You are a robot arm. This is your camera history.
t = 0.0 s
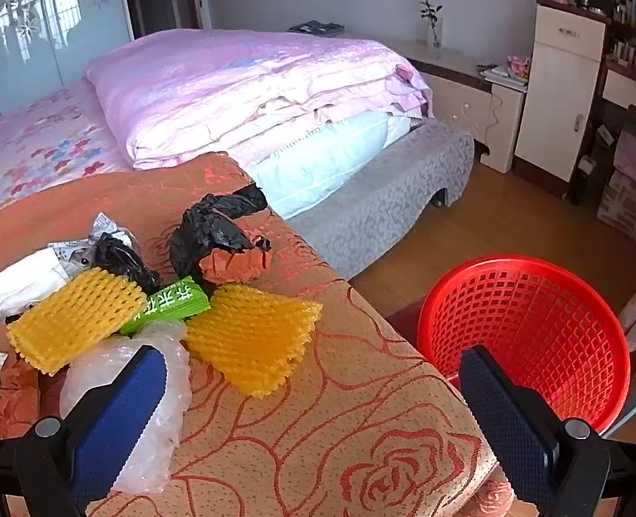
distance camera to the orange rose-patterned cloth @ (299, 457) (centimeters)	17.8
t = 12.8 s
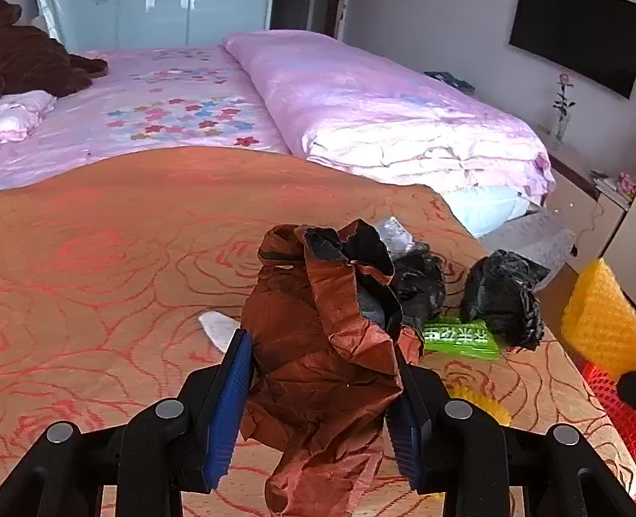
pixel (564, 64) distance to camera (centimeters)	155.2
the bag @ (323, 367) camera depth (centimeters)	9.9
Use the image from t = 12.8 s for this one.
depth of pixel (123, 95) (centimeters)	107.0
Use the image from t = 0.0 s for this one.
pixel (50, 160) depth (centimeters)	83.0
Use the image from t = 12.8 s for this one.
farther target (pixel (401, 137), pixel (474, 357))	pixel (401, 137)
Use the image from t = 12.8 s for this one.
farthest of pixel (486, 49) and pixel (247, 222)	pixel (486, 49)
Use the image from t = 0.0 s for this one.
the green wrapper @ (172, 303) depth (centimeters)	21.9
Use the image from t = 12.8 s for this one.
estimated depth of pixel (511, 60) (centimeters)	195.5
